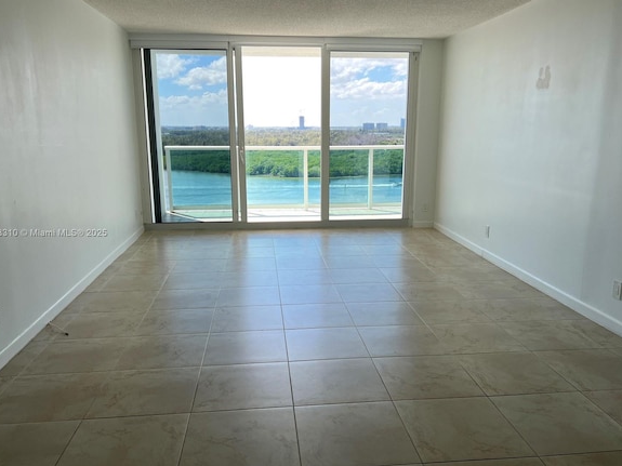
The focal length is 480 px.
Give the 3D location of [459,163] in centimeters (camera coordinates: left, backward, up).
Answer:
(-168, -541, 79)

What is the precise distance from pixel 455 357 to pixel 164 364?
1610 millimetres

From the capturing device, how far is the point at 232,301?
3.55 metres

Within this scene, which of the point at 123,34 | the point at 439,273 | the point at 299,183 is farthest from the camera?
the point at 299,183

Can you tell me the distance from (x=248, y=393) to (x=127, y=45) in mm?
4554

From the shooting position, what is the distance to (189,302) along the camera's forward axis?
354cm

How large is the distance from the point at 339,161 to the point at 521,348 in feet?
12.9

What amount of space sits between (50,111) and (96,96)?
3.57ft

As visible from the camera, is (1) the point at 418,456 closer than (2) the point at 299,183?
Yes

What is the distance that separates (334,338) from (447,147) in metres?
3.63

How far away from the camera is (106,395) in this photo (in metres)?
2.30

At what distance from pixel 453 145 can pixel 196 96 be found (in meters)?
3.15

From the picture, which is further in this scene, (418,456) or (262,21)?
(262,21)

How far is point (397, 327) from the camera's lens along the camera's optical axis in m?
3.08

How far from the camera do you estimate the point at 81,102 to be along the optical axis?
3923 mm

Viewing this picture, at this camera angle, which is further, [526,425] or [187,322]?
[187,322]

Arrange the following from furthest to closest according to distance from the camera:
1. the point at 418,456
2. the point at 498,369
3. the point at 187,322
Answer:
1. the point at 187,322
2. the point at 498,369
3. the point at 418,456

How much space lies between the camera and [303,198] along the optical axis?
6.56 meters

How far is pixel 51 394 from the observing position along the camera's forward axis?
232cm

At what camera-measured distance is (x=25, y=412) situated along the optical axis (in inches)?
85.1

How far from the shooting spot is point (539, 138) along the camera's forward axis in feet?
12.4

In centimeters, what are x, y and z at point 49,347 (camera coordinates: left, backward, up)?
(154, -282, -68)

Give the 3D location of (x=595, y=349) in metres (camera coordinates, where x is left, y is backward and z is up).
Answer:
(-1.65, -2.75, -0.68)
